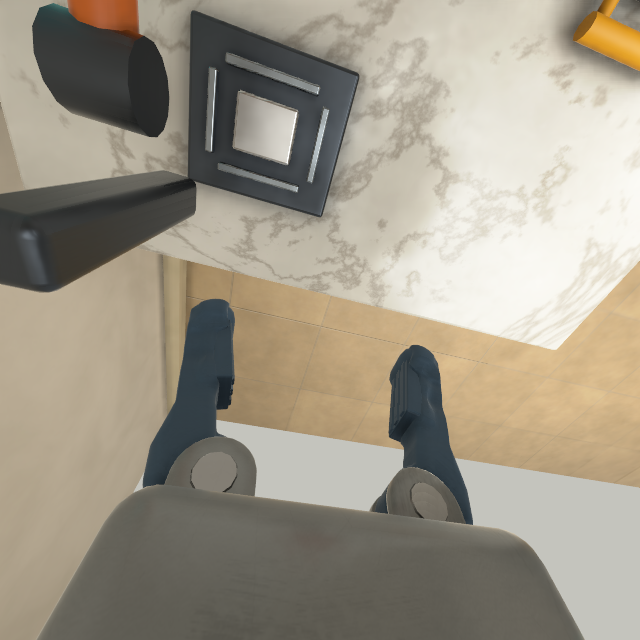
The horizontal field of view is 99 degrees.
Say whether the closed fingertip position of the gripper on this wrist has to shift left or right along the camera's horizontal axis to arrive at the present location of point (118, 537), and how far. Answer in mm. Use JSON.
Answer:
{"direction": "left", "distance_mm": 25}

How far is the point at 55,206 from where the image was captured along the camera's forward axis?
0.391 feet

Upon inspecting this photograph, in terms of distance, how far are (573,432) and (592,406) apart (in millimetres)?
290

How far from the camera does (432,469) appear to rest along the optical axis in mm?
75

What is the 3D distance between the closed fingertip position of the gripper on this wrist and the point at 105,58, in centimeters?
16.5

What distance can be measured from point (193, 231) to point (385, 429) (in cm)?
198.8

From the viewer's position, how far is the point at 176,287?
1.28 meters

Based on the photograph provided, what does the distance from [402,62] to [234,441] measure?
1.216 feet

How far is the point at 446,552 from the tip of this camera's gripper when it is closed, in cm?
8.6

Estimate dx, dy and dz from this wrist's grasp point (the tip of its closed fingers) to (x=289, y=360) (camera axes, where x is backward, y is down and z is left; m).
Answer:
(-1.511, 0.233, 0.182)

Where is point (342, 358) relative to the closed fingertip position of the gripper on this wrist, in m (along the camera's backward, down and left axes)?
(-1.508, 0.221, -0.136)

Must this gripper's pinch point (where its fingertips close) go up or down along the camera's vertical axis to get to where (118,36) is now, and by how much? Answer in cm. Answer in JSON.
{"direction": "up", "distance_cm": 14.3}

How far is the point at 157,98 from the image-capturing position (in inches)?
6.14

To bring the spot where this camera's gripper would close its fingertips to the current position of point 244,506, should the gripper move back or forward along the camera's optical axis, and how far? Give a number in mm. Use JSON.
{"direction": "back", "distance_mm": 81}

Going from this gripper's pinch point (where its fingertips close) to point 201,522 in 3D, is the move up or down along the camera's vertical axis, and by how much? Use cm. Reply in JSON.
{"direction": "down", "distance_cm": 1.8}

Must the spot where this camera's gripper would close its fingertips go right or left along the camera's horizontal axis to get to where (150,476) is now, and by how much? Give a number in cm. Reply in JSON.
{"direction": "left", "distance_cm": 3.4}

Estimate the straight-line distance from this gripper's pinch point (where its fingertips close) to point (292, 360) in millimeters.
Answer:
1538

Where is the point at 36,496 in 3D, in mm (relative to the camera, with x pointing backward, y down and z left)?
(-784, 508, 816)

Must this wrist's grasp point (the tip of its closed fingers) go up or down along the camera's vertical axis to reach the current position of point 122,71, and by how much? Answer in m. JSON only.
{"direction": "up", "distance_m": 0.127}

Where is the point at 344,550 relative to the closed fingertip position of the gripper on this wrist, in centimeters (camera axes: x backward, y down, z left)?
(8.3, 2.4, -0.5)
